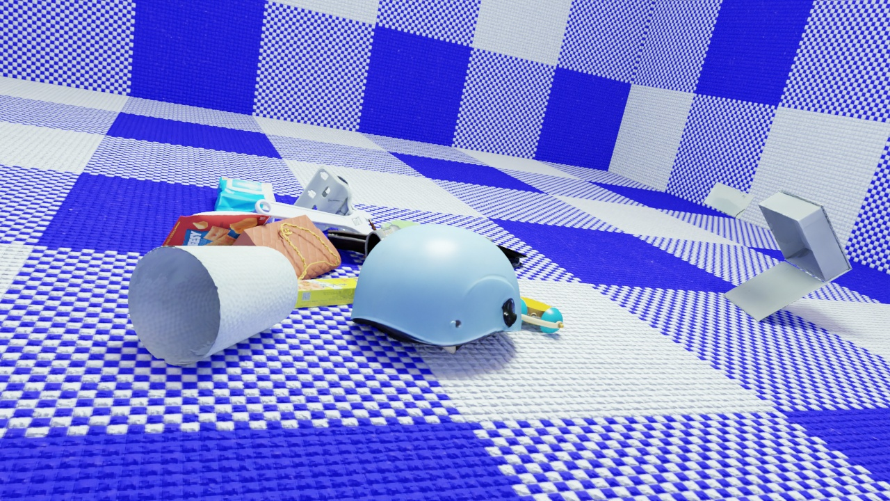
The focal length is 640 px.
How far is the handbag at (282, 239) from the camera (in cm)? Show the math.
Edges: (255, 226), (336, 267)
True size across the view ≈ 14.8 cm
Size in the image = √((336 - 255)² + (267 - 226)²) = 91 px
Depth = focal length × true size / size in the image = 640 × 14.8 / 91 = 104.1 cm
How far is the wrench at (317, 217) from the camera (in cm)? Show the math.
Edges: (255, 210), (369, 223)
True size across the view ≈ 21.4 cm
Size in the image = √((369 - 255)² + (223 - 210)²) = 115 px
Depth = focal length × true size / size in the image = 640 × 21.4 / 115 = 119.1 cm
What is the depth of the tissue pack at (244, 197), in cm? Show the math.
Edges: (217, 193), (274, 201)
True size across the view ≈ 11.9 cm
Size in the image = √((274 - 217)² + (201 - 193)²) = 58 px
Depth = focal length × true size / size in the image = 640 × 11.9 / 58 = 131.3 cm
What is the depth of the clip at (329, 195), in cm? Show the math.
Edges: (313, 175), (353, 212)
True size across the view ≈ 11.3 cm
Size in the image = √((353 - 313)² + (212 - 175)²) = 54 px
Depth = focal length × true size / size in the image = 640 × 11.3 / 54 = 133.9 cm
